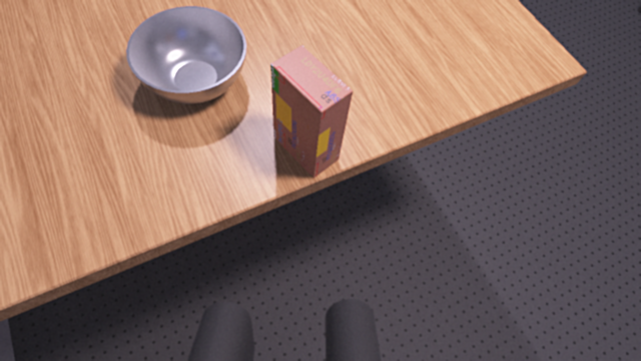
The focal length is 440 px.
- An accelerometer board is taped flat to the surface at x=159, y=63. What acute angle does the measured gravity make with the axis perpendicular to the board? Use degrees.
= 44
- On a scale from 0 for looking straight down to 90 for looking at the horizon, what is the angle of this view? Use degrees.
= 28
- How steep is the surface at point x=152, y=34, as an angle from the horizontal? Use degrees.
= 71
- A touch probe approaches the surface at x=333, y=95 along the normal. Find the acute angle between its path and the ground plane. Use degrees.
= 89
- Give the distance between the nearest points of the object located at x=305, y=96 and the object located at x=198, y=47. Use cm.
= 6.8
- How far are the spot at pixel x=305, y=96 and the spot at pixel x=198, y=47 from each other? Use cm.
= 25.5
